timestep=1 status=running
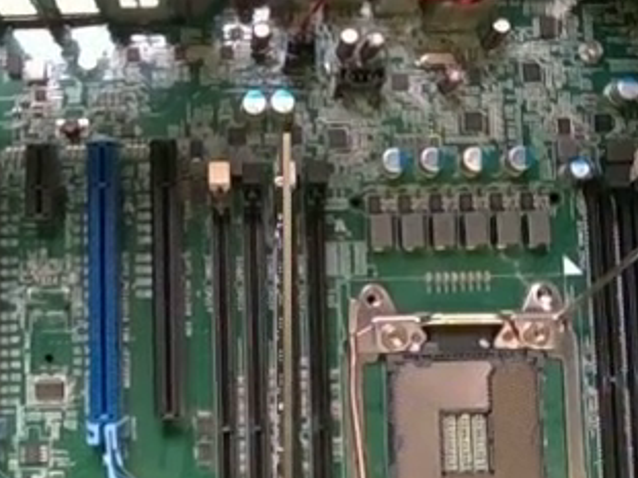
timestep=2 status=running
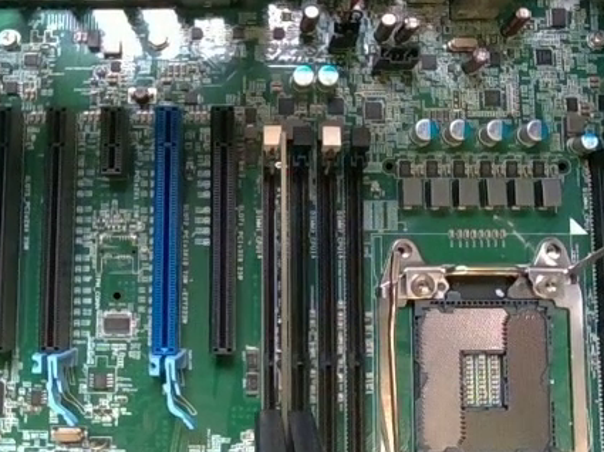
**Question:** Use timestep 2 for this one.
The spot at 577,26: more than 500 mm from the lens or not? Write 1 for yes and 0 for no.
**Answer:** 0

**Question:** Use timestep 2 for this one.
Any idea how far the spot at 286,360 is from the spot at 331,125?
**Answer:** Roughly 86 mm in a straight line.

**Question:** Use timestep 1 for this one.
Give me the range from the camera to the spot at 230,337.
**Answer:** Maybe 263 mm.

